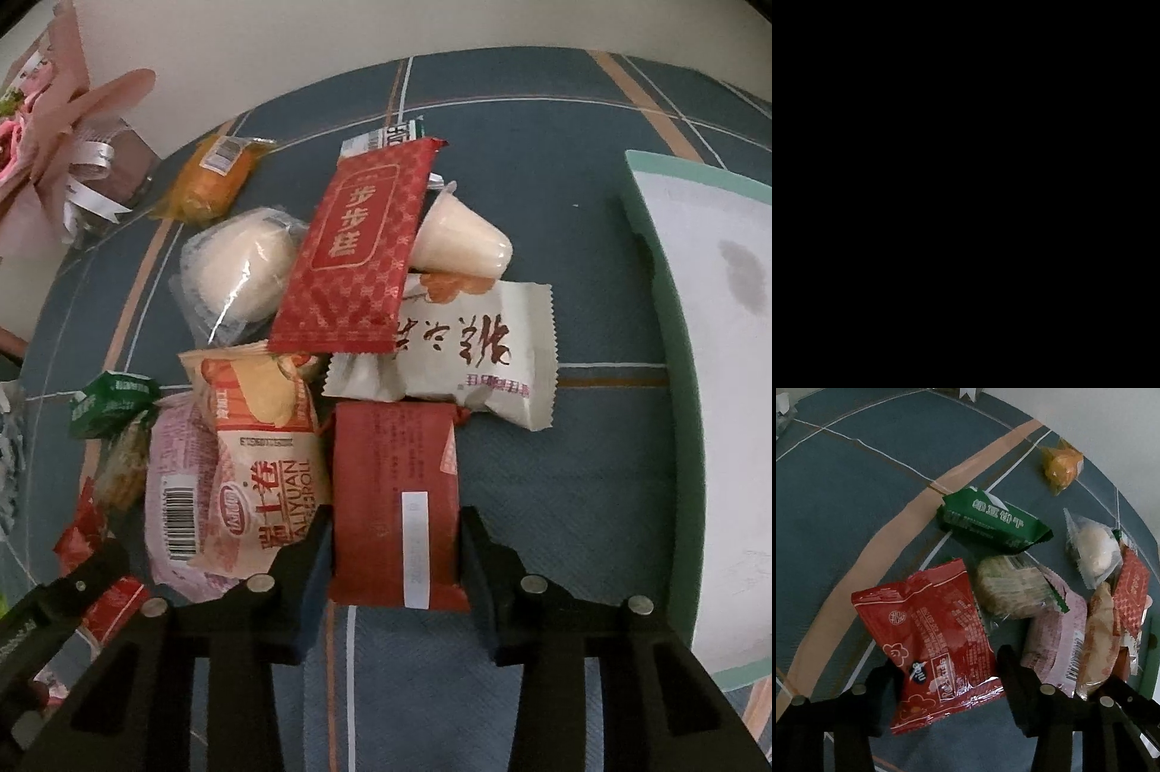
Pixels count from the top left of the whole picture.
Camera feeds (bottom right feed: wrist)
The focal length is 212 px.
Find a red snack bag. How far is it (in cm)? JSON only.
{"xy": [932, 638], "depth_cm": 9.8}
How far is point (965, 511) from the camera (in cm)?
13.2
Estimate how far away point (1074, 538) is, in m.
0.175
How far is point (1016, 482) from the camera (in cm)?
21.0
